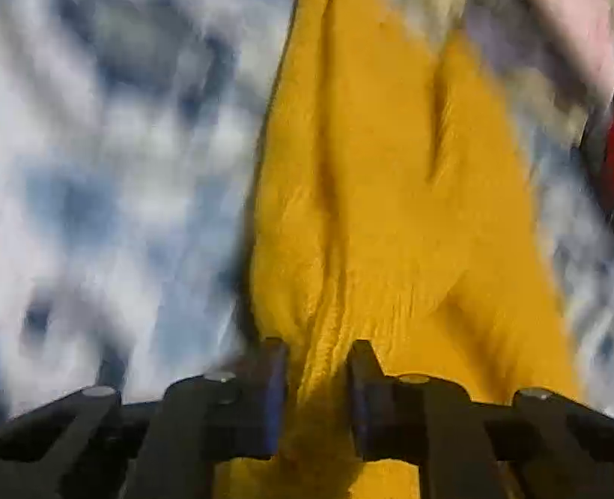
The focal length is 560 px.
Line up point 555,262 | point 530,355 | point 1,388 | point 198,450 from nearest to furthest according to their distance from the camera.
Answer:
point 198,450
point 1,388
point 530,355
point 555,262

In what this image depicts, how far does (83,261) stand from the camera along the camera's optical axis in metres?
0.165

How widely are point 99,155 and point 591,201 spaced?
534 mm

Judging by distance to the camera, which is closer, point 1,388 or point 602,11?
point 1,388

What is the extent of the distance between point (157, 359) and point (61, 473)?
0.099 metres

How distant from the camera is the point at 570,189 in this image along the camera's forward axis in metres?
0.533

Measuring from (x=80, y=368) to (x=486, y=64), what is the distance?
18.18 inches

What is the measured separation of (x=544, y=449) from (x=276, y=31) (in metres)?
0.287

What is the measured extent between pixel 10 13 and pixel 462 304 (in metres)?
0.224

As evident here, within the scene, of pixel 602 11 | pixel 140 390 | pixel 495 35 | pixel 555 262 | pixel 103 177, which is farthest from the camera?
pixel 602 11

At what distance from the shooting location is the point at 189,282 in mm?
187

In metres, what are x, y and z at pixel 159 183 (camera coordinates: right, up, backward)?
(-0.054, 0.024, -0.201)

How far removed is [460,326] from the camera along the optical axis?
232mm

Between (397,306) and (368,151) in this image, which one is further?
(368,151)

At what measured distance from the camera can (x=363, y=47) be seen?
313 mm

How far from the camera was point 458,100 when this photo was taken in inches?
13.30

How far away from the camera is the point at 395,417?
101mm

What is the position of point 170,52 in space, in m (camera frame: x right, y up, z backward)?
(-0.063, 0.089, -0.240)

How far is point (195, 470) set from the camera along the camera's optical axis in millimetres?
73

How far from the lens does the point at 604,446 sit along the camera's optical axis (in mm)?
78

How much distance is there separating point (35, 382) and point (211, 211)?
0.097m

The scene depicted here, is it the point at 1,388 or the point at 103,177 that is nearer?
the point at 1,388

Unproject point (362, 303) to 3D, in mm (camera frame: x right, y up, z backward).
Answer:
(18, -18, -182)
